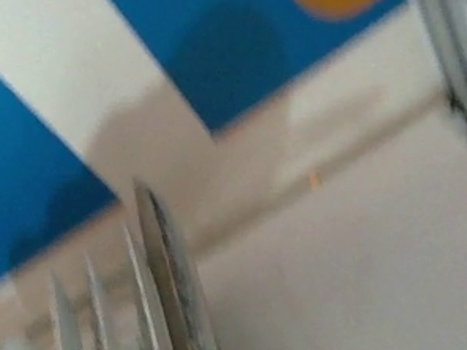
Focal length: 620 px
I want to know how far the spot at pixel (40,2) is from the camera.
20.8 in.
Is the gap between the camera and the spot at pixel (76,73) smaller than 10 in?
No.
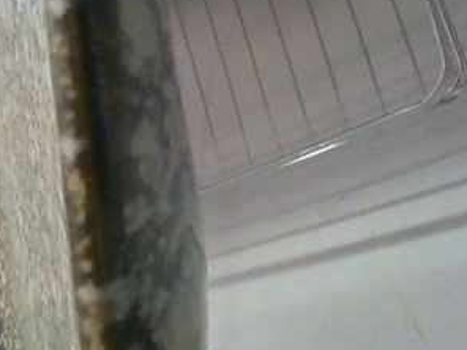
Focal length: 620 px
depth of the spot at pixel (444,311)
17.4 in.
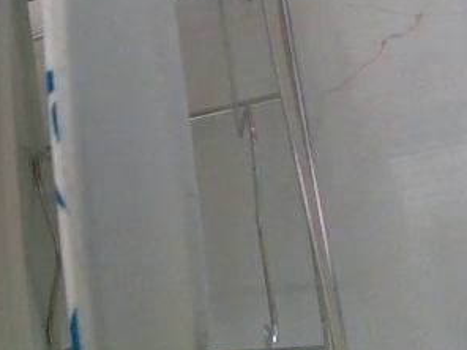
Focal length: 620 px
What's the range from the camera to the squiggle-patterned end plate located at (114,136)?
2.5 in.
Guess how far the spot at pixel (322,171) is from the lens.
11.4 in.
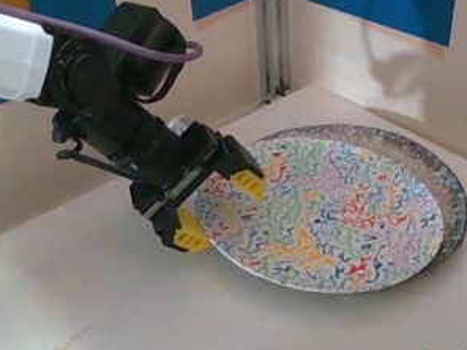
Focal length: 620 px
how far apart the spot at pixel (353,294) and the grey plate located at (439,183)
6.9 in.
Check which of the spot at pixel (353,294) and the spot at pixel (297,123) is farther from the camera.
The spot at pixel (297,123).
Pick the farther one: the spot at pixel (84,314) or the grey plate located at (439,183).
The grey plate located at (439,183).
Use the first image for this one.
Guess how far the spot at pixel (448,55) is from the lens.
27.8 in.
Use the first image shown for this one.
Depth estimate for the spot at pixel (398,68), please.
28.2 in.
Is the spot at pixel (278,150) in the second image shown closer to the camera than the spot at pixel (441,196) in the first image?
Yes.
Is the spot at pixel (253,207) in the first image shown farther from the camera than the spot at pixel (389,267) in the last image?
Yes.
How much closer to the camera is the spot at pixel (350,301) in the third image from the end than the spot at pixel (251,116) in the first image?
8.0 in.
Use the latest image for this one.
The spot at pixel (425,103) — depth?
30.5 in.
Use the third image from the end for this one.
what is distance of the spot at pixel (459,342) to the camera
17.1 in.
